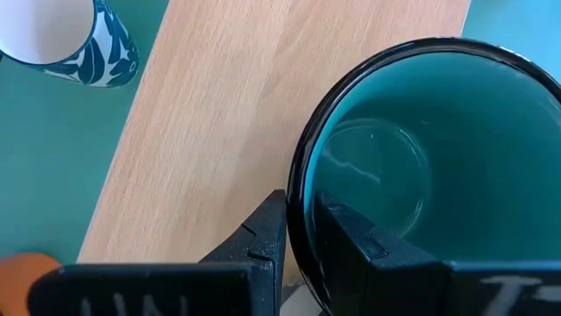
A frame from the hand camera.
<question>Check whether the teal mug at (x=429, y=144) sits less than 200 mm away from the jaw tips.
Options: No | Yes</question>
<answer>Yes</answer>
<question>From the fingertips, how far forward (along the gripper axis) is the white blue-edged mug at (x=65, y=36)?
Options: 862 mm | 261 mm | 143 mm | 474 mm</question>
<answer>143 mm</answer>
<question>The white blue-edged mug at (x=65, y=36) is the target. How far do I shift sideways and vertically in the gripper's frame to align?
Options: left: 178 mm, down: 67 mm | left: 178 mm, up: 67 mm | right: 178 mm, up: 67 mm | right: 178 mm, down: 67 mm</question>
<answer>left: 178 mm, up: 67 mm</answer>
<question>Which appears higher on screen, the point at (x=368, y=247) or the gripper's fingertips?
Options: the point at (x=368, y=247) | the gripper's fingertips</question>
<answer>the gripper's fingertips</answer>
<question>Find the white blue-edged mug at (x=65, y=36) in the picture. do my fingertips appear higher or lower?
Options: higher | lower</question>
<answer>lower</answer>
